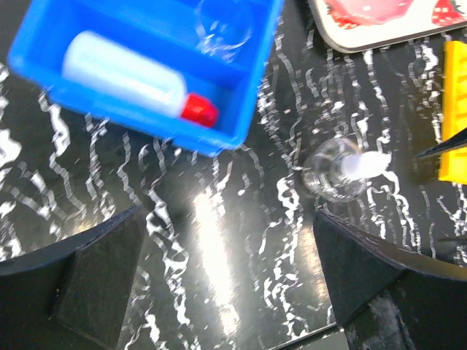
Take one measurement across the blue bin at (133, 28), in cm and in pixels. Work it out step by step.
Physical span ≈ 20.3 cm
Opposite edges: (24, 19), (260, 81)
Span in the image = √((260 - 24)² + (81 - 19)²) = 244 px
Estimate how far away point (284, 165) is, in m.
0.372
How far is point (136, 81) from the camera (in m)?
0.271
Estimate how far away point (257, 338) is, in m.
0.342
